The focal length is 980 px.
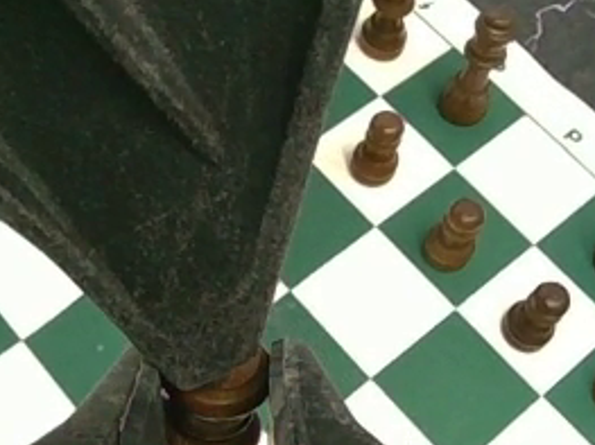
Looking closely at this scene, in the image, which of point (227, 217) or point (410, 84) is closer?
point (227, 217)

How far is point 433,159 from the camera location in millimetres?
335

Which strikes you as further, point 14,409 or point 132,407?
point 14,409

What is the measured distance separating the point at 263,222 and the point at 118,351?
0.611 ft

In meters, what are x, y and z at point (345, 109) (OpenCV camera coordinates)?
(0.016, -0.039, 0.340)

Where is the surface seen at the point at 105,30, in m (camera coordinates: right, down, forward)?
(-0.018, -0.018, 0.092)

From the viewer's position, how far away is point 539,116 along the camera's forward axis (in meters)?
0.348

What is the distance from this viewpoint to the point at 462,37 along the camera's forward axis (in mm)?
362

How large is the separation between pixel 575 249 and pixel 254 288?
0.750 feet

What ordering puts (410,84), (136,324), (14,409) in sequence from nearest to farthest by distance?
(136,324) < (14,409) < (410,84)

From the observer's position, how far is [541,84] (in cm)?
35.5

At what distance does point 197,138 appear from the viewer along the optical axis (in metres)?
0.103

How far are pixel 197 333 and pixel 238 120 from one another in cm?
2.9

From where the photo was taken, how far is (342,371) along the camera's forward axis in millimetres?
293

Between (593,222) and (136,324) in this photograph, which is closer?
(136,324)

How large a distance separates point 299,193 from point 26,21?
0.036m

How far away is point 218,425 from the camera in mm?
143

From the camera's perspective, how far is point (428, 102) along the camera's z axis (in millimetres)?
346

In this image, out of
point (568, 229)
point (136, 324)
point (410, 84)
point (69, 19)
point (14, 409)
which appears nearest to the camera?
point (69, 19)

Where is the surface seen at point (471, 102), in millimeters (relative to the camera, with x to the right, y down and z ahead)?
(58, -40, 333)

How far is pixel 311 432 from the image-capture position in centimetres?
10.3
